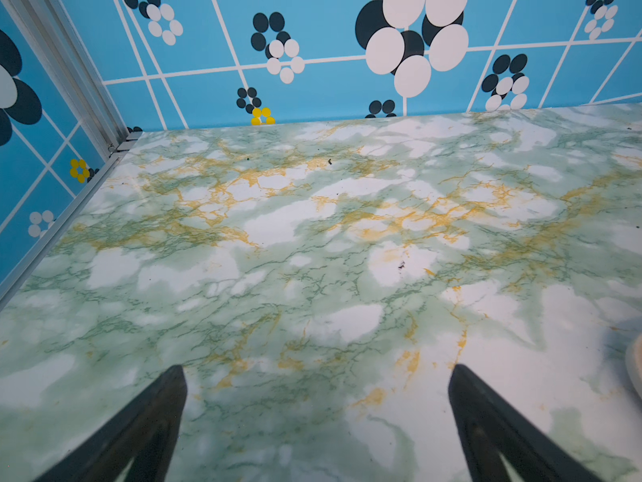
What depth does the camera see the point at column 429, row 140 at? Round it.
35 cm
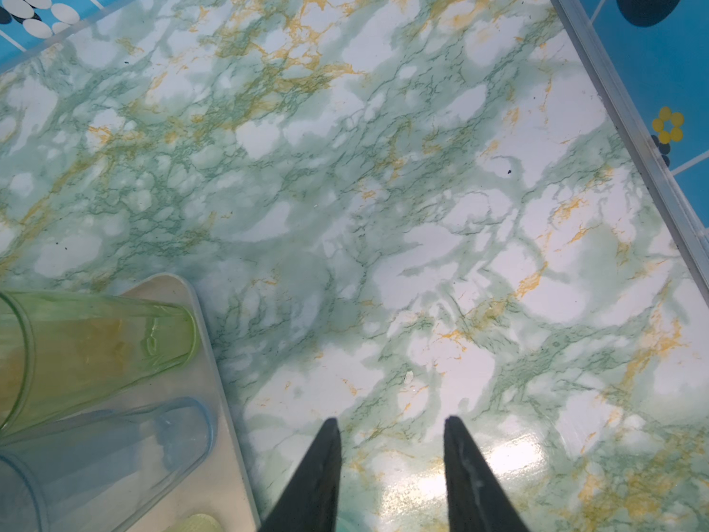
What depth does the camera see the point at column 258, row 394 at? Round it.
30 cm
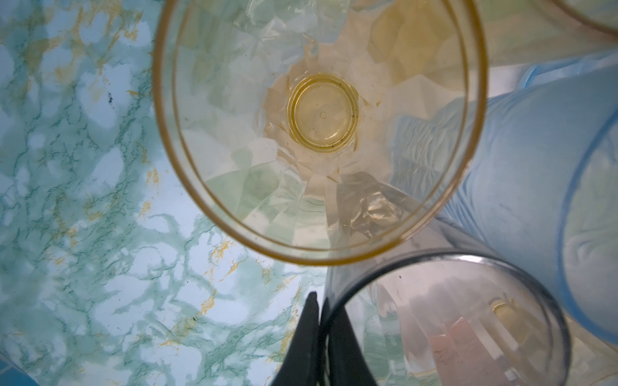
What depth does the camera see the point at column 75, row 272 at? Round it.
23 cm
